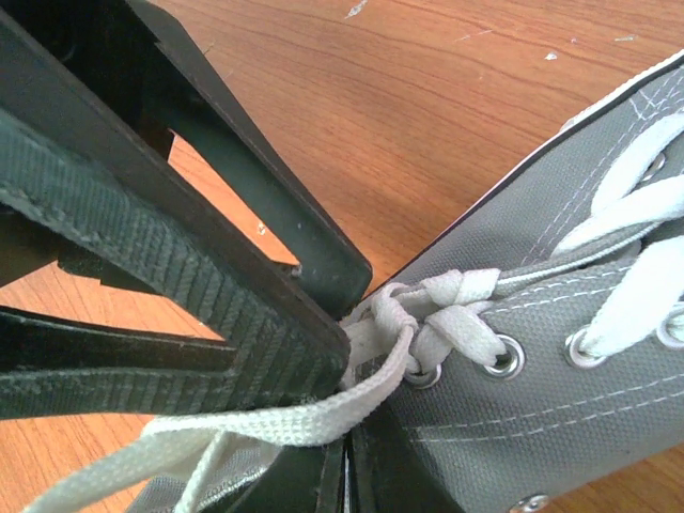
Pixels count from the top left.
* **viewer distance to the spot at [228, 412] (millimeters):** 65
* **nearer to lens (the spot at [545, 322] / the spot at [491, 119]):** spot at [545, 322]
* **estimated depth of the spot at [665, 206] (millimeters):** 85
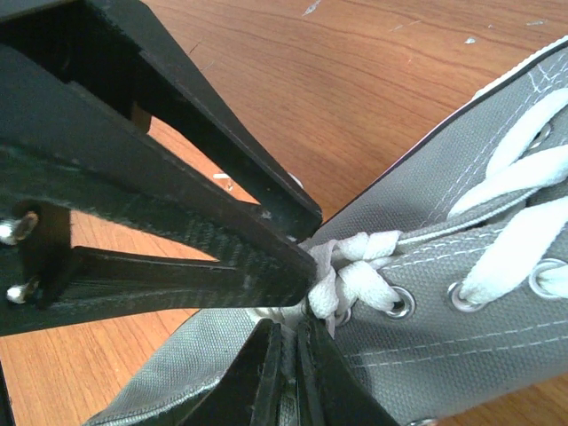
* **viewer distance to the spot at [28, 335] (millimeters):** 243
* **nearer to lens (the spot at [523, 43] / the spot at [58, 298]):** spot at [58, 298]
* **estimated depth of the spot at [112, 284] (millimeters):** 82
